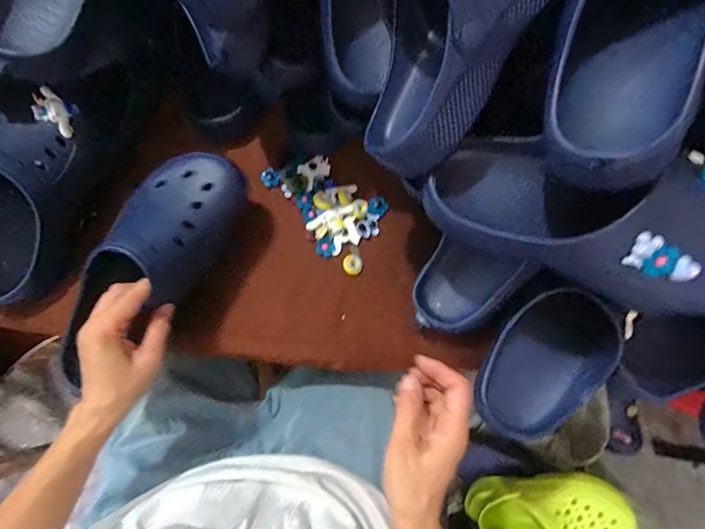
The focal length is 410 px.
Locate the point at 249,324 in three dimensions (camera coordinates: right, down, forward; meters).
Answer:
(-0.126, 0.073, 0.496)

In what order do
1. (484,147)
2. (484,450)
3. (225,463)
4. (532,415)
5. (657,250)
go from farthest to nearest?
(484,450) > (225,463) > (532,415) > (484,147) > (657,250)

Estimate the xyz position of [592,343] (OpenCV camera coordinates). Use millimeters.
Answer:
(258, 84, 439)

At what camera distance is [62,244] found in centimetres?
51.0

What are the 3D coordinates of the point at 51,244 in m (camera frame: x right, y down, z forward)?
(-0.368, -0.025, 0.500)

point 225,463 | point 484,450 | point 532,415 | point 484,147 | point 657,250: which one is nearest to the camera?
point 657,250

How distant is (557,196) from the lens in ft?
1.140

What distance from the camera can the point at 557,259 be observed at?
37.6cm

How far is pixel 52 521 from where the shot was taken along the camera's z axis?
0.368 m

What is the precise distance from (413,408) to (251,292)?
255 mm

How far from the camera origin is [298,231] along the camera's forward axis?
521mm

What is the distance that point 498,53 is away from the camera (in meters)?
0.297

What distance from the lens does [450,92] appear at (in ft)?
0.989

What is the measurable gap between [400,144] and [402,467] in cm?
25.0

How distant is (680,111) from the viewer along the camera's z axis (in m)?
0.244

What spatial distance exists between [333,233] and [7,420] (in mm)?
1194

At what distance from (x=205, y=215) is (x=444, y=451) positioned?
0.321 meters

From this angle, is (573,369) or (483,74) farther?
(573,369)

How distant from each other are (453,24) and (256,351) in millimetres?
391

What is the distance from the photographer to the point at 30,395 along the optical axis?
1.144m

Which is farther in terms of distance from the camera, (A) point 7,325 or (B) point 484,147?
(A) point 7,325

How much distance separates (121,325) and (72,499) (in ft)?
0.547
